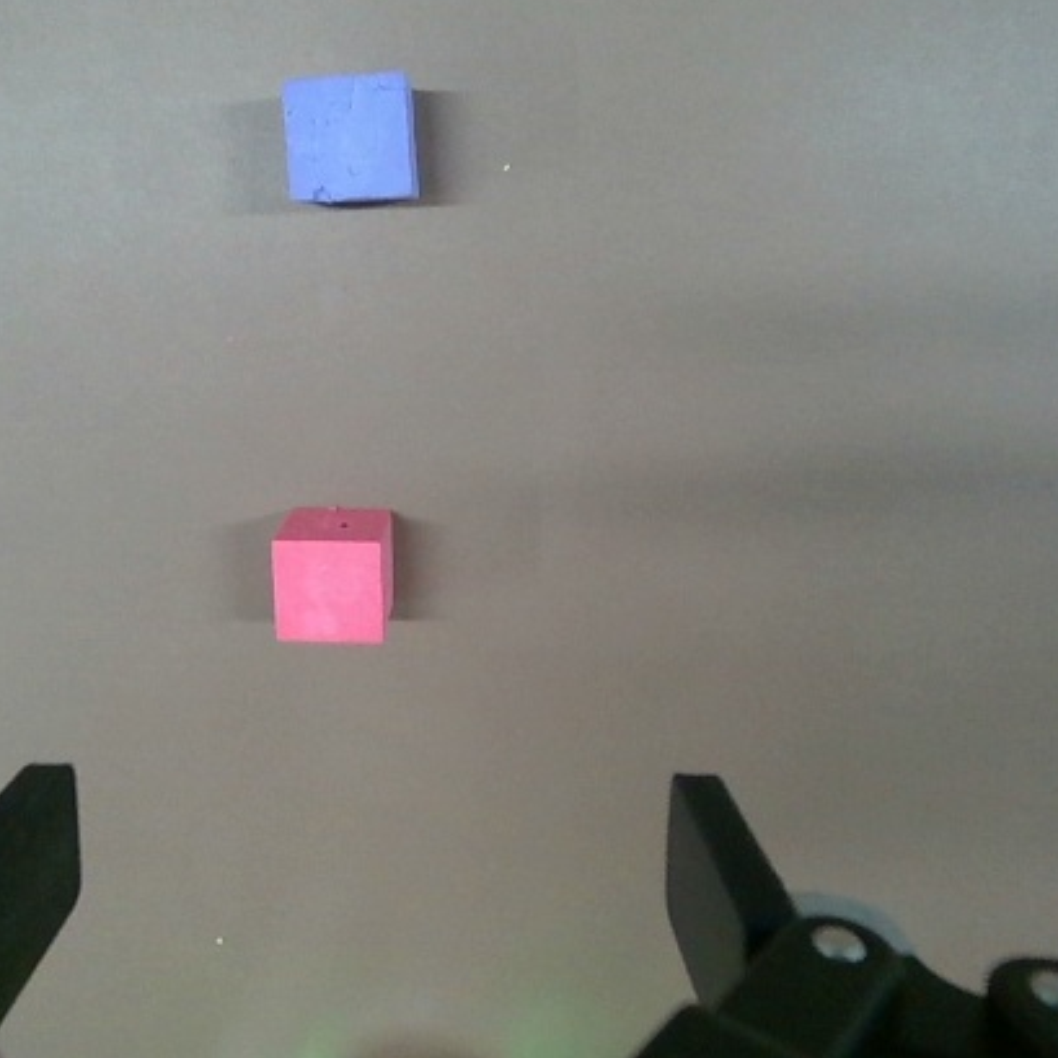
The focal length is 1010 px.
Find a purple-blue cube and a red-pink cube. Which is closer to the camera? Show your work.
Purple-blue cube: pixel (355, 140), depth ≈ 49.0 cm
Red-pink cube: pixel (332, 575), depth ≈ 54.4 cm
Comparison: 49.0 < 54.4
Closer to the camera: purple-blue cube
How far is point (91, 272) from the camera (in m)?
0.571
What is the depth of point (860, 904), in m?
0.642
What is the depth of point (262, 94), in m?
0.545
